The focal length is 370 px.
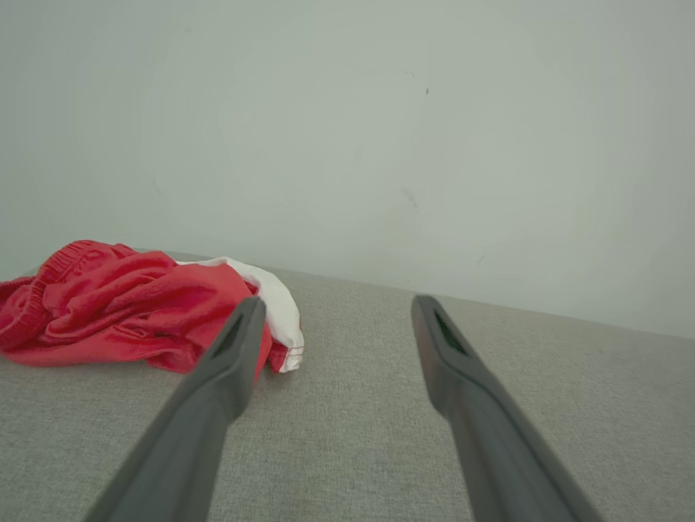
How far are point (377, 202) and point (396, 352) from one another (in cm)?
34.8

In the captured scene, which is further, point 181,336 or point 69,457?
point 181,336

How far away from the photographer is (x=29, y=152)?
55.5 cm

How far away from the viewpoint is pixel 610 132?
596 mm

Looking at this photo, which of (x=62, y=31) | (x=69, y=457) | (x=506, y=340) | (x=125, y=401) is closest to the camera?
(x=69, y=457)

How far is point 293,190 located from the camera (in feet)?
1.971

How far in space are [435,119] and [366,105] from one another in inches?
4.25

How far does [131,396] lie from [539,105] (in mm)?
645

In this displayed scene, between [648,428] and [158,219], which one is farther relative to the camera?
[158,219]

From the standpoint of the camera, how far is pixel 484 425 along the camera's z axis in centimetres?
6.6

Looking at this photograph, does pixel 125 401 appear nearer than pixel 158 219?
Yes

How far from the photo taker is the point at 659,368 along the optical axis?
0.402 meters

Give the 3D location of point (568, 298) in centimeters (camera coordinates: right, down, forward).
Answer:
(41.8, 7.2, 70.5)

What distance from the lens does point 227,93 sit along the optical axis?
54.3 cm

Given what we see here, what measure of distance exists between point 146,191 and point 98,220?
0.349 feet

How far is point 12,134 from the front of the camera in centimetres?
54.4

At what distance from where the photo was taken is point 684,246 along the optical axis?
675 mm

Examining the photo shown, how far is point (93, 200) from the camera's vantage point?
0.589 m

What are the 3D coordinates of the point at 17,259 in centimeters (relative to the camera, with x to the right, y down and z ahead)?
(-60.7, -0.4, 62.3)

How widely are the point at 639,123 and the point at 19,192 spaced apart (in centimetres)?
102.1

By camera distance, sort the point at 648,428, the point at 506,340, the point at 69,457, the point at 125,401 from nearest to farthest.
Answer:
the point at 69,457 < the point at 125,401 < the point at 648,428 < the point at 506,340

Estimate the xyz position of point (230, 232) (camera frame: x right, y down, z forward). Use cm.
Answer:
(-20.2, -4.9, 62.2)

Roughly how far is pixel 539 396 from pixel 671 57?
59.2cm
